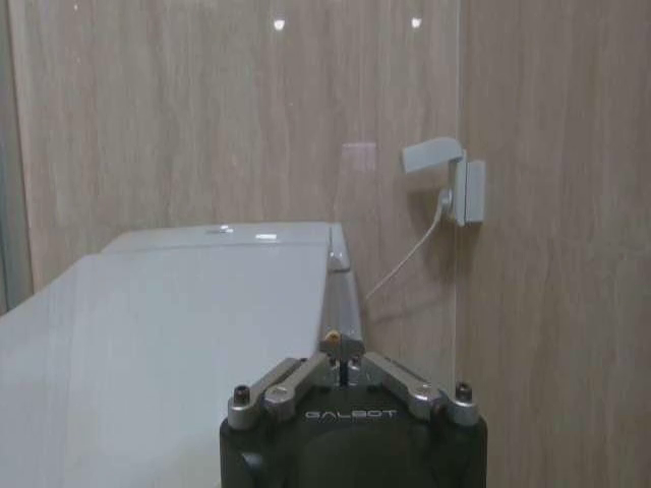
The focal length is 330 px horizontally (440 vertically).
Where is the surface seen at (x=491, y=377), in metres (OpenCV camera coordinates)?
(0.310, 0.186, 0.625)

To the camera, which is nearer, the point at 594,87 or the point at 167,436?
the point at 167,436

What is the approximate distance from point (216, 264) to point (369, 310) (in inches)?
17.41

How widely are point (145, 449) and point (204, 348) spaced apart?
0.316 feet

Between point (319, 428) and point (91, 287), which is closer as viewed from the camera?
point (319, 428)

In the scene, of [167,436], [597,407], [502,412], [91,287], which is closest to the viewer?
[167,436]

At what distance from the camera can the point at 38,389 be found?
31.9 centimetres

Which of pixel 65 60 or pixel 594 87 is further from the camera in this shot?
pixel 65 60

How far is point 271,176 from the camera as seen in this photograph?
80.9 centimetres

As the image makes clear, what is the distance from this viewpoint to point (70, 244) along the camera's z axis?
82.8 centimetres

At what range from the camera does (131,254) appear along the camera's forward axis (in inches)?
19.73

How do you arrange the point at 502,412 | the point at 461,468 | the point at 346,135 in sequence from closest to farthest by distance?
the point at 461,468 < the point at 502,412 < the point at 346,135

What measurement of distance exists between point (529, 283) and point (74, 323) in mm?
615

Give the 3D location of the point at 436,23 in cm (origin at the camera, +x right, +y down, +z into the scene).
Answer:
(25.3, -38.9, 77.0)

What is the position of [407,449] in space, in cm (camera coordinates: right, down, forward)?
(2.7, 5.2, 11.2)

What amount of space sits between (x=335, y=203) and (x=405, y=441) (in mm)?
707

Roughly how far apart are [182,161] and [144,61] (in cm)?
20.0

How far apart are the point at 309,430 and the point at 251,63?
2.601 feet

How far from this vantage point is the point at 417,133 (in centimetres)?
79.2

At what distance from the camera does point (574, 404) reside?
39.9cm

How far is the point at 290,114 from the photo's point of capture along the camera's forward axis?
0.80m

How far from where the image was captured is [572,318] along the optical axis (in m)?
0.40

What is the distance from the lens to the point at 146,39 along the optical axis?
2.624 feet
